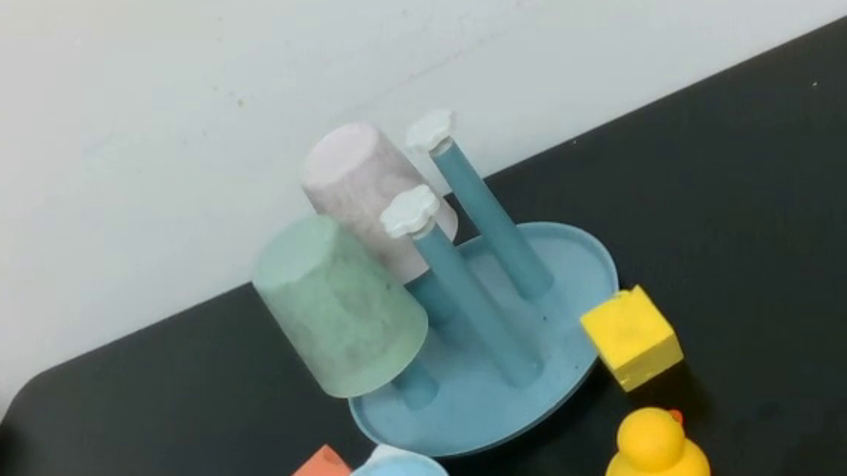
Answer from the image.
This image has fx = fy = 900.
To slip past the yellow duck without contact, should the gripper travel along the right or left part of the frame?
left
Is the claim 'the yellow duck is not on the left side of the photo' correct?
yes
